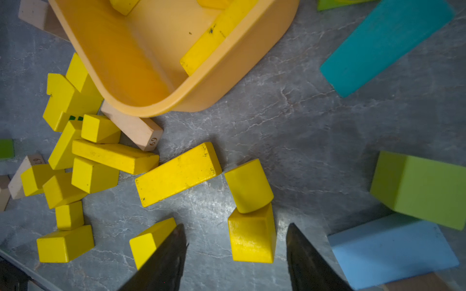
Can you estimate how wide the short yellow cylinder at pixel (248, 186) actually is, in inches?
1.1 inches or so.
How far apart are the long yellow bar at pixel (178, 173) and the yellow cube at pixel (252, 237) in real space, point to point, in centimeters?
About 8.2 centimeters.
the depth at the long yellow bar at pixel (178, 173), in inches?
Looks like 5.9 inches.
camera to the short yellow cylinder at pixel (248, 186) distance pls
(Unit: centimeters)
Around 11.8 centimeters.
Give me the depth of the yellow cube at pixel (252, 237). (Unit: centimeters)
Somewhere near 11.5 centimeters.
